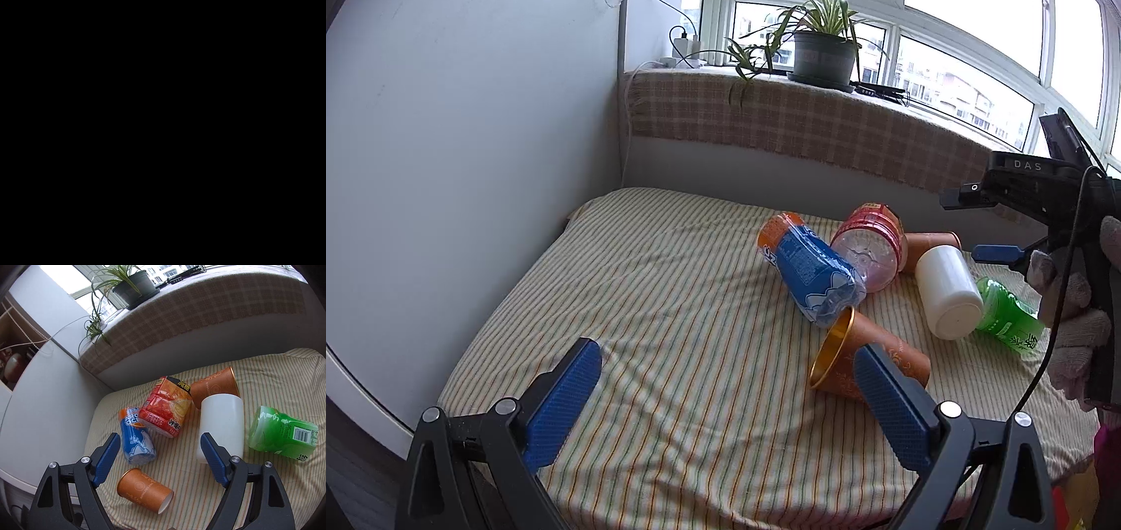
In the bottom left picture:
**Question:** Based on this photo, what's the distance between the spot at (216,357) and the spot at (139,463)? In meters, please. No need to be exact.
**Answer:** 0.38 m

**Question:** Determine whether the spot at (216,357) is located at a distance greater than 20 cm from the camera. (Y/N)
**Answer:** Y

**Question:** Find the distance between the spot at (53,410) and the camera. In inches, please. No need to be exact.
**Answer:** 15 in

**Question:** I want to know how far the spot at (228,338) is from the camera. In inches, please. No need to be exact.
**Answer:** 12 in

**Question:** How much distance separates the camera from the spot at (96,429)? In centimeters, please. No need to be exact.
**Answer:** 43 cm

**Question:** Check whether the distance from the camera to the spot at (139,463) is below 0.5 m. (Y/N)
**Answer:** Y

